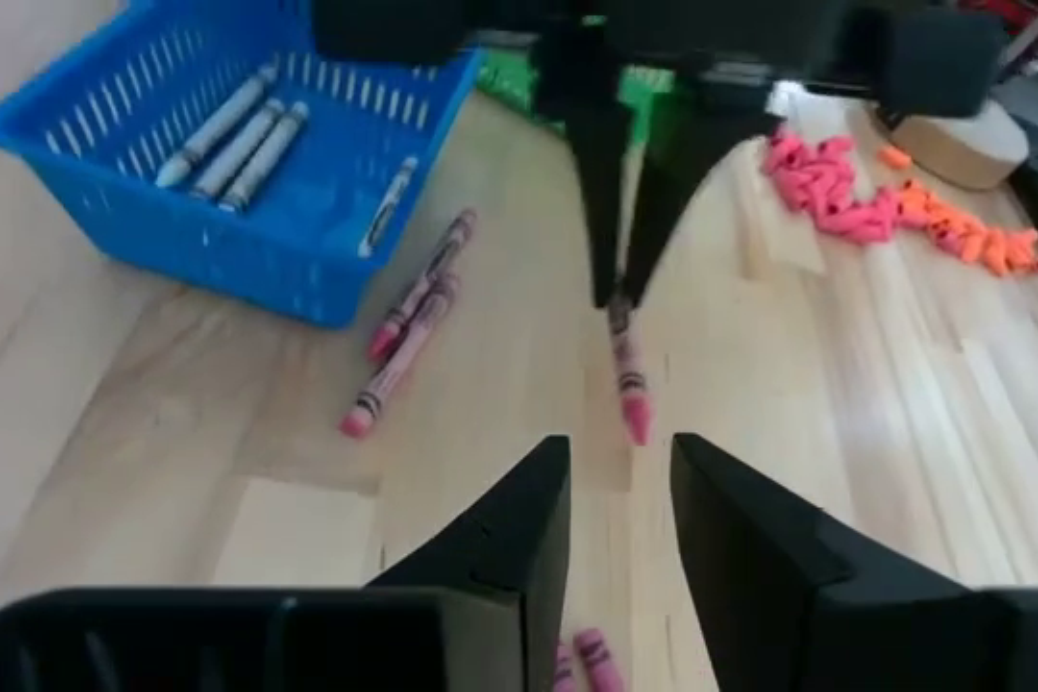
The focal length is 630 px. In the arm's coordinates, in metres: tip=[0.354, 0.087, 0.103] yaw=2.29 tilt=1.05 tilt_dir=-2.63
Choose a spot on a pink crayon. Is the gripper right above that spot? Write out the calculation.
Pink crayon: pixel (439, 300)
Where the gripper would land: (476, 621)
Gap right in the picture ≈ -0.030 m
Gap up in the picture ≈ 0.118 m
Picture right, in the arm's axes = (cos(yaw), sin(yaw)) = (cos(2.29), sin(2.29)) = (-0.659, 0.752)
Picture up, in the arm's axes = (-sin(yaw), cos(yaw)) = (-0.752, -0.659)
Move = gap right × picture right + gap up × picture up = -0.030 × (-0.659, 0.752) + 0.118 × (-0.752, -0.659) = (-0.069, -0.100) m
Target = tip + move = (0.354, 0.087) + (-0.069, -0.100) = (0.285, -0.013) m
Distance to move = √((-0.069)² + (-0.100)²) = 0.121 m
Lined up (within 0.02 m)? 0.121 ≥ 0.02, so no
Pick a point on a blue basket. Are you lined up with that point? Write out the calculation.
Blue basket: pixel (97, 122)
Where the gripper would land: (476, 621)
Gap right in the picture ≈ -0.153 m
Gap up in the picture ≈ 0.134 m
Picture right, in the arm's axes = (cos(yaw), sin(yaw)) = (cos(2.29), sin(2.29)) = (-0.659, 0.752)
Picture up, in the arm's axes = (-sin(yaw), cos(yaw)) = (-0.752, -0.659)
Move = gap right × picture right + gap up × picture up = -0.153 × (-0.659, 0.752) + 0.134 × (-0.752, -0.659) = (0.000, -0.203) m
Target = tip + move = (0.354, 0.087) + (0.000, -0.203) = (0.354, -0.116) m
Distance to move = √(0.000² + (-0.203)²) = 0.203 m
Lined up (within 0.02 m)? 0.203 ≥ 0.02, so no
